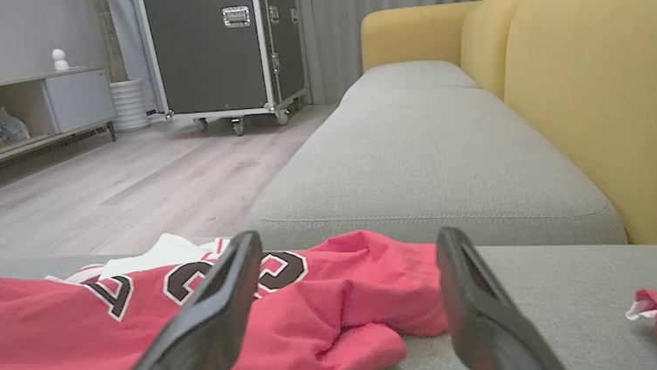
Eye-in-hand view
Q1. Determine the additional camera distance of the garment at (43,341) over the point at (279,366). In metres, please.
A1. 0.05 metres

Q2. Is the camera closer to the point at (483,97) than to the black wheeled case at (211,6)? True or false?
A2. true

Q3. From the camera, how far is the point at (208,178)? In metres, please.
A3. 1.96 metres

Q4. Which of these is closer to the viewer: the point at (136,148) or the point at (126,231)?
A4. the point at (126,231)

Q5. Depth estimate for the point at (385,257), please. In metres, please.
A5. 0.33 metres

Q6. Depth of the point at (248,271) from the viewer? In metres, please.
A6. 0.10 metres

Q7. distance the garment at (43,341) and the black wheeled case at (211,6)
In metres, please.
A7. 2.53 metres

